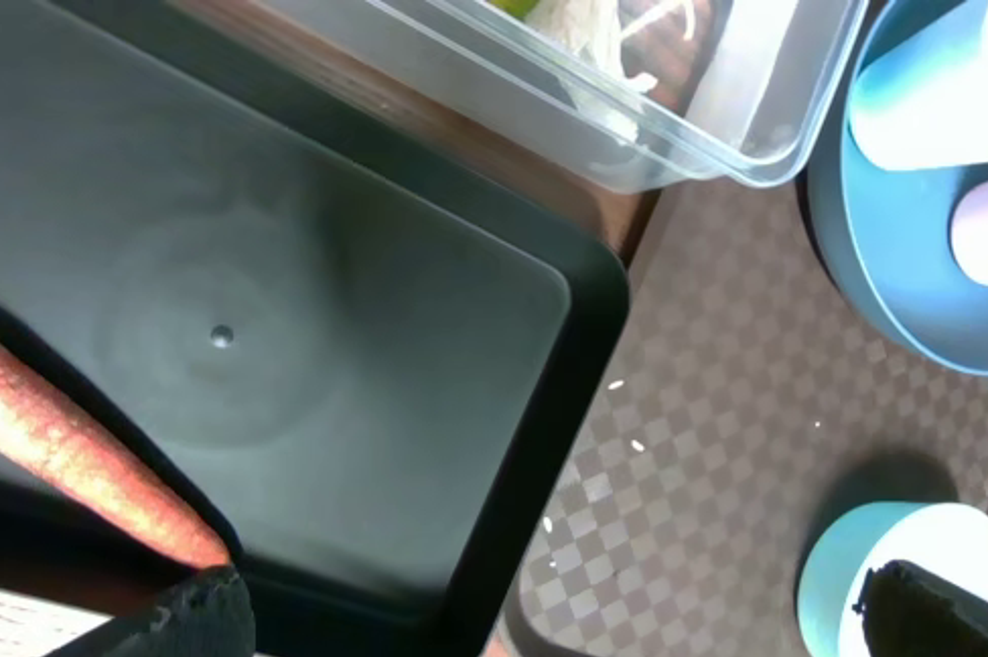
Along where the gripper points, the separation between its tips and the black tray located at 325,321 is 17 centimetres.
The lateral shift required before the jaws line up with the black tray located at 325,321 is 9 centimetres to the left.
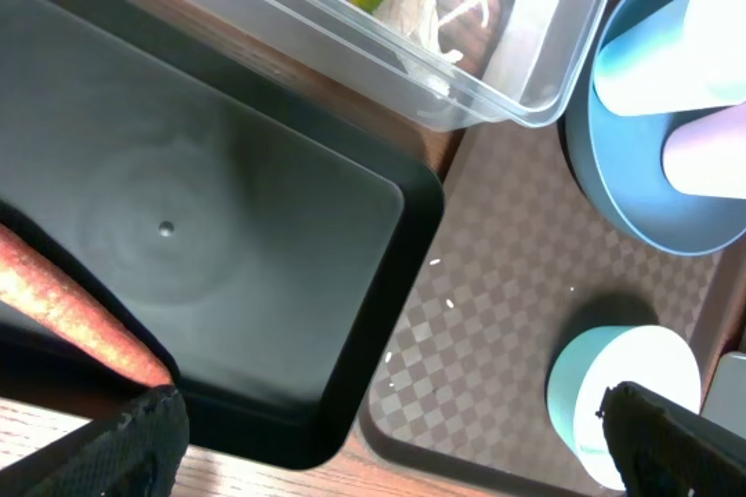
Along where the gripper points, the separation between its tips and the black tray located at 236,218 is 17 centimetres.
The lateral shift required before the jaws line up with the cup located at 687,62 is 18 centimetres to the right.
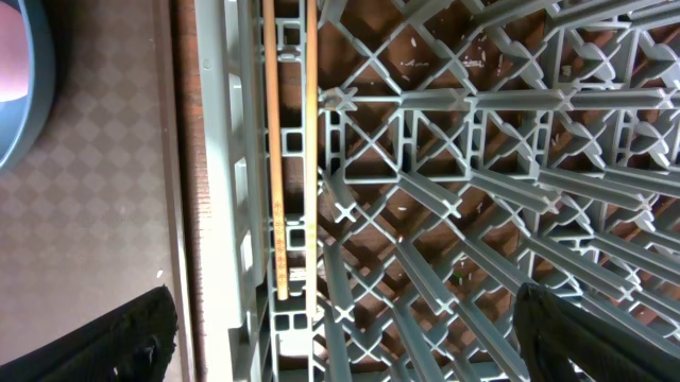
Along where the gripper points, the separation between its tips and the blue plate located at 24,111 is 10 centimetres.
The lateral shift required before the jaws line up with the blue plate located at 24,111 is 16 centimetres to the left.
